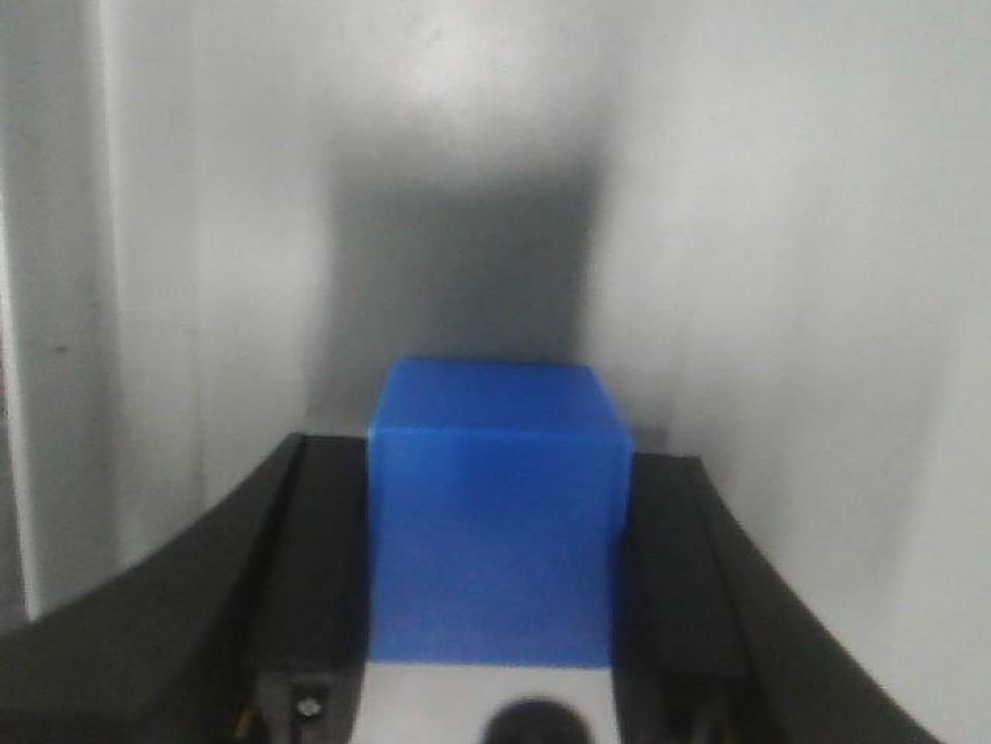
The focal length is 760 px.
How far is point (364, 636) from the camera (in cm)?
10.1
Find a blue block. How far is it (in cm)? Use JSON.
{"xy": [500, 461], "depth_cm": 10.3}
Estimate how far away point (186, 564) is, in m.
0.082
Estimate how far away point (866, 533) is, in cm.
14.8
